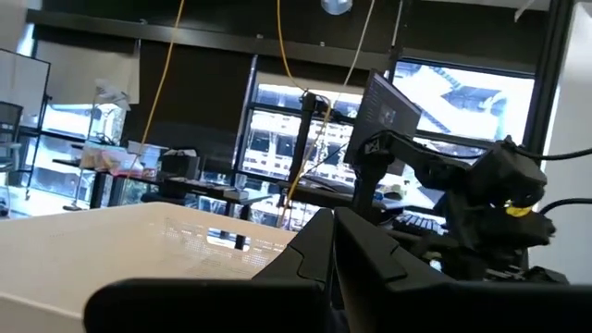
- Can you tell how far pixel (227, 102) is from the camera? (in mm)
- 3399 mm
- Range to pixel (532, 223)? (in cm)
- 34.4 cm
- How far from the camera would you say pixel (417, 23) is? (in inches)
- 127.1 in
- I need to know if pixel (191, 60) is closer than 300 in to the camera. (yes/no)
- yes
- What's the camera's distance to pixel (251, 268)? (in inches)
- 19.9 in
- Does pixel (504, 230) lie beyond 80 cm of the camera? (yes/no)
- no
